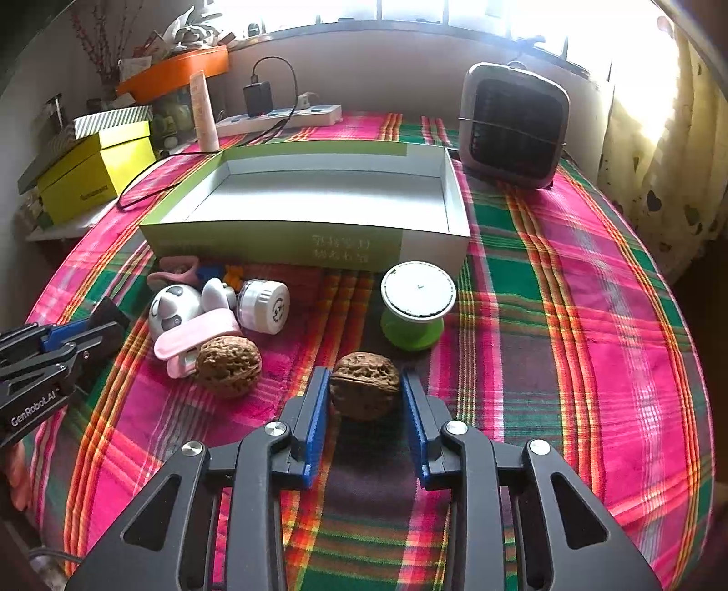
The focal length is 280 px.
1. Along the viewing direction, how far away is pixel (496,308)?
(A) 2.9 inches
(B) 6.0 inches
B
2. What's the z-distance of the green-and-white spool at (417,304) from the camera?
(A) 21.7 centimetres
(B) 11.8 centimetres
B
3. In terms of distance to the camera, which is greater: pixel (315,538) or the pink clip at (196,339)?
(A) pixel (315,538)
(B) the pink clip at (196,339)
B
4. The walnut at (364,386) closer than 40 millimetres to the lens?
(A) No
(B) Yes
A
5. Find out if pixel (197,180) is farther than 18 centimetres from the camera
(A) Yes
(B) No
A
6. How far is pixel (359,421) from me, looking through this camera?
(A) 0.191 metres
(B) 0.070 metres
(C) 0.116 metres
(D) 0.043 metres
C
